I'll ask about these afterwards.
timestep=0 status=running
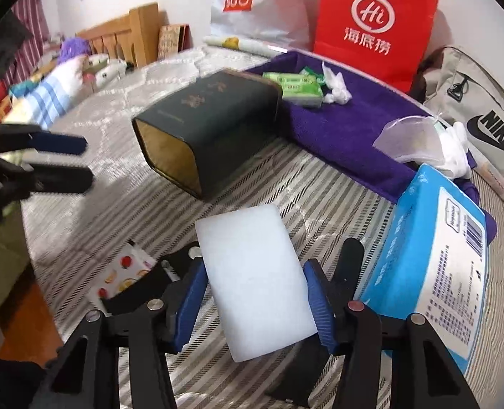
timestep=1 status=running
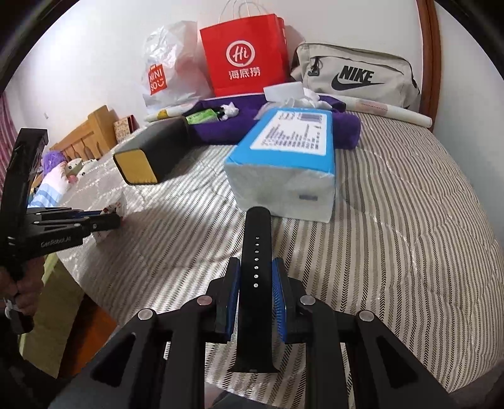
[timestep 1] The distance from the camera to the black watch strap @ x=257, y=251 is 134mm.
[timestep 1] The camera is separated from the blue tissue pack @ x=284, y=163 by 139mm.
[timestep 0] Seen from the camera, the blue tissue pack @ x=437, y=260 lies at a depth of 90mm.
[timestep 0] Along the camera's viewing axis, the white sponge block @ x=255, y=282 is 109mm out.
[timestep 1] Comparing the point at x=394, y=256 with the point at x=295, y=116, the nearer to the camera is the point at x=394, y=256.
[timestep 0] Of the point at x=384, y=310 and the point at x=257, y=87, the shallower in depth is the point at x=384, y=310.
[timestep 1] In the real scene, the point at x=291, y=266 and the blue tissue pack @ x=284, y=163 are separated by 79mm, point to point.
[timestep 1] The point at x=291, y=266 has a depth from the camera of 147mm.
